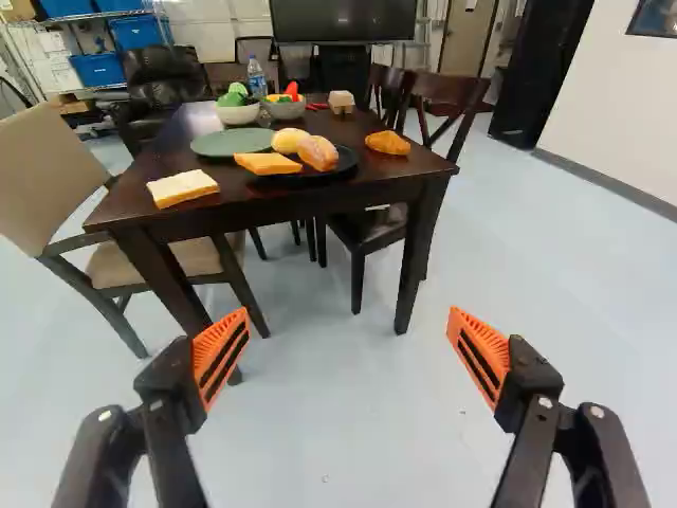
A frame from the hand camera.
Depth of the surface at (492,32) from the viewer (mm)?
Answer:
about 4105 millimetres
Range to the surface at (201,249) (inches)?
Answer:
about 33.9 inches
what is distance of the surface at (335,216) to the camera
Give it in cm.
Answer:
about 106.3 centimetres
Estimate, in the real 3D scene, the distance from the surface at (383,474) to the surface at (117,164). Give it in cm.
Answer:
about 329.7 centimetres
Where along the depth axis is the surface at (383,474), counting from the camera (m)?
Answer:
about 0.743 metres
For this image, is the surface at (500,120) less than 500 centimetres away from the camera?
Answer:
yes
